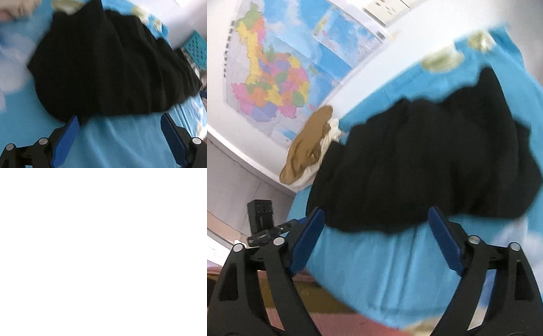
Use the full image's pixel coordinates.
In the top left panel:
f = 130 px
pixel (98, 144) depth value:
6.0 inches
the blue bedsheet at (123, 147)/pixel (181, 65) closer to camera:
The blue bedsheet at (123, 147)
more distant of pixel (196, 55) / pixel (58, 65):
Pixel (196, 55)
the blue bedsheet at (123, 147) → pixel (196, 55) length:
34.8 inches
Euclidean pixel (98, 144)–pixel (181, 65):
10.2 inches
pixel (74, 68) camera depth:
6.3 inches
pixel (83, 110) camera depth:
5.9 inches
